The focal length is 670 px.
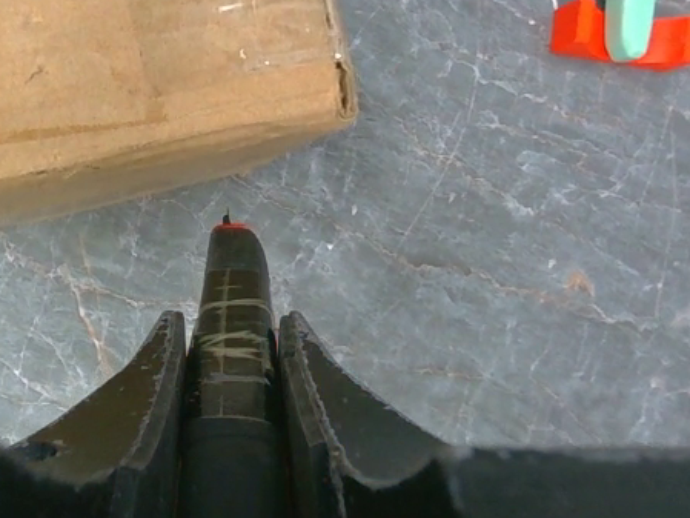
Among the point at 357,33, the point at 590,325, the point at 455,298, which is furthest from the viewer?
the point at 590,325

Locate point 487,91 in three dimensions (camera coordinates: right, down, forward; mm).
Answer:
(79, -95, 392)

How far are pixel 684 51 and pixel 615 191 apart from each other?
0.084 m

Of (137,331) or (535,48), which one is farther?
(535,48)

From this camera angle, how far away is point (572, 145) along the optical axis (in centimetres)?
40.9

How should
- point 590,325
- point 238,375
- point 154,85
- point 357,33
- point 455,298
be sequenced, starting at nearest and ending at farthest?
1. point 238,375
2. point 154,85
3. point 357,33
4. point 455,298
5. point 590,325

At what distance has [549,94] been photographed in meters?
0.403

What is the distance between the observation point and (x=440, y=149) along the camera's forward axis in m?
0.385

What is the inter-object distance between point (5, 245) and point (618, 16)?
1.157ft

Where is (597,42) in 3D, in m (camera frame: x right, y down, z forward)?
(0.139, -0.122, 0.395)

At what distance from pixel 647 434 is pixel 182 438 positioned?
416mm

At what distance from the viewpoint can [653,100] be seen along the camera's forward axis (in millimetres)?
424

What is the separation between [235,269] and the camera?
158 millimetres

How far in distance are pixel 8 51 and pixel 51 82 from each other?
12 mm

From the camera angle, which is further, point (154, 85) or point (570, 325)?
point (570, 325)

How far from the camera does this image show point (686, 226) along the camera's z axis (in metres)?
0.434

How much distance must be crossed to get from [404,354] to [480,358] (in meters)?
0.046

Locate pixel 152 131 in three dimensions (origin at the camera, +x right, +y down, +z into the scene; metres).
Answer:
(-0.046, -0.031, 0.154)

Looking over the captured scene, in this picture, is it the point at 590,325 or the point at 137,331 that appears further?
the point at 590,325

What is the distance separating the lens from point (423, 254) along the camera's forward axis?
0.385 m

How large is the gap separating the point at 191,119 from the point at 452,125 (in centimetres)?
25.3

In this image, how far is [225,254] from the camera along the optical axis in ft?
0.542

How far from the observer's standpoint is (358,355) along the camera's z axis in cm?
37.6
